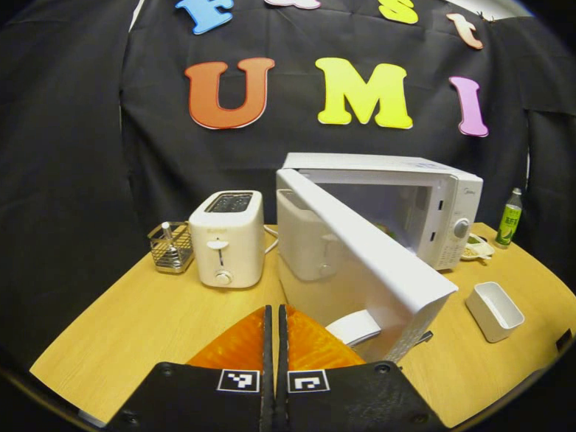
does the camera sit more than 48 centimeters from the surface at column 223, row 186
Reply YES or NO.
YES
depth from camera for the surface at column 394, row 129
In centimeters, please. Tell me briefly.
Looks like 73.9 centimeters.
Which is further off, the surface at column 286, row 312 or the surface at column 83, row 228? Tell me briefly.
The surface at column 83, row 228 lies farther out.
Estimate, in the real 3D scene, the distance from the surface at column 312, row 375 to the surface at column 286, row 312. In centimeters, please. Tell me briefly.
6.6 centimeters or so.
